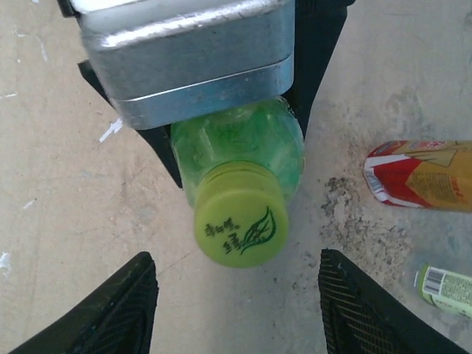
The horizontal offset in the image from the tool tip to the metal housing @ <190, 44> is 9 millimeters left.
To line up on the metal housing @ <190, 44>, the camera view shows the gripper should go up.
